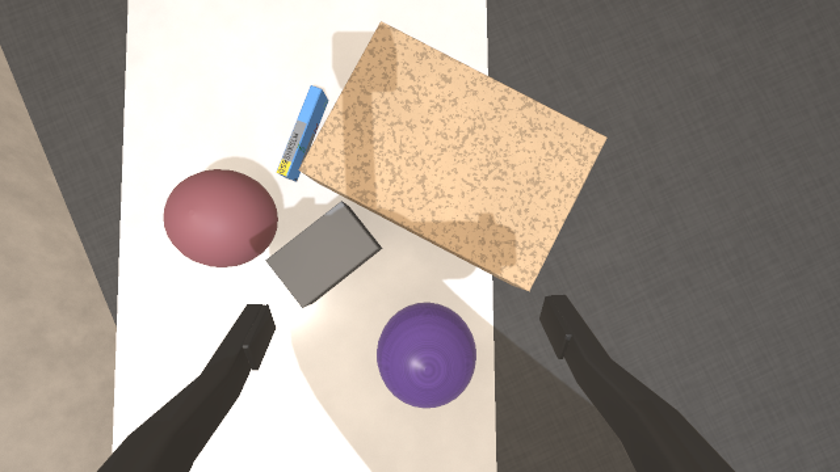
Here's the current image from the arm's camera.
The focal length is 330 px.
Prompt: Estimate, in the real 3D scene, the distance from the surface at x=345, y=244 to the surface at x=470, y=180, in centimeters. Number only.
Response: 10

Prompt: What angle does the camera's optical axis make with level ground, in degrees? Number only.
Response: 87

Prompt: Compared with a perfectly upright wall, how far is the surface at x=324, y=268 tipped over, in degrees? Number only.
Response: 90

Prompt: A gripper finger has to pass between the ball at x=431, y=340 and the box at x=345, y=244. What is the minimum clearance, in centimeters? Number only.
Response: 4

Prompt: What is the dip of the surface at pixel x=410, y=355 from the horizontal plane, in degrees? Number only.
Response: 23

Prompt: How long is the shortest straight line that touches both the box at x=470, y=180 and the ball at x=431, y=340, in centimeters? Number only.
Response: 4

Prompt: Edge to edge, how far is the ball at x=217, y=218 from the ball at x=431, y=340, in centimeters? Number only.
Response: 10

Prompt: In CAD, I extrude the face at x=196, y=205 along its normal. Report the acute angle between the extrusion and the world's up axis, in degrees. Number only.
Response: 9

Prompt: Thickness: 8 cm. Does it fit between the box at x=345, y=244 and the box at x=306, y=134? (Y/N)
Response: N.

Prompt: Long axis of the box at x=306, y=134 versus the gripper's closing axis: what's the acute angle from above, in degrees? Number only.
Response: 68

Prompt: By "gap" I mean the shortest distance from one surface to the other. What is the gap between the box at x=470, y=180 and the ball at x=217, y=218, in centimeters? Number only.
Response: 3

